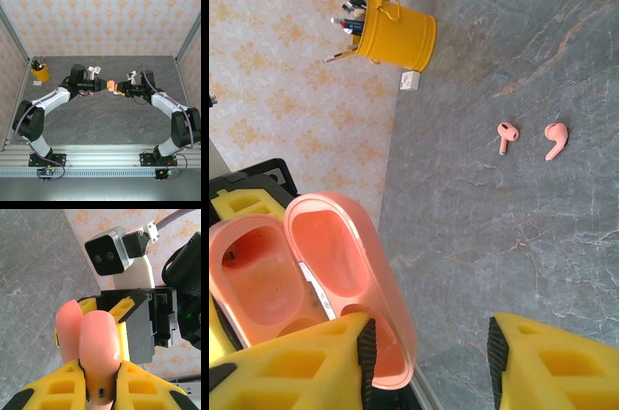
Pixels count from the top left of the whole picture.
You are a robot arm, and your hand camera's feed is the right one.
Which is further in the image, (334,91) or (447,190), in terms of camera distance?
(334,91)

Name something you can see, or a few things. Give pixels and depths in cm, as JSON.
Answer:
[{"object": "open lid", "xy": [346, 257], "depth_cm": 9.3}]

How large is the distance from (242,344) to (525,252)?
26.1 cm

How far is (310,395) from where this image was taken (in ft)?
0.18

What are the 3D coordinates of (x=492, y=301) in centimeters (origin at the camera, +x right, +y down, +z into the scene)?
(8.2, 10.1, 34.6)

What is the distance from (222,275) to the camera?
9.1 cm

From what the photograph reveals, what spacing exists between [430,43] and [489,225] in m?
0.34

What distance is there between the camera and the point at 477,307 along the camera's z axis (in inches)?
14.56

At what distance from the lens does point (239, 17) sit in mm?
630

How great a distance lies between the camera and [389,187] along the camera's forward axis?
27.05 inches

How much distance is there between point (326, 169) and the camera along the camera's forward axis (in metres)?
0.74

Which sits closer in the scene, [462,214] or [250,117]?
[462,214]

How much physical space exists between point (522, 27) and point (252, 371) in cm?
37.3

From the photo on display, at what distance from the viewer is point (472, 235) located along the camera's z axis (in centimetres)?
39.1

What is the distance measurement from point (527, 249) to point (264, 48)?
0.63 m

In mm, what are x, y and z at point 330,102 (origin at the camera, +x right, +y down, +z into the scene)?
(-177, -220, 720)

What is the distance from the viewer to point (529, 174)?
0.31 metres

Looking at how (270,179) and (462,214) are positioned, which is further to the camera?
(462,214)
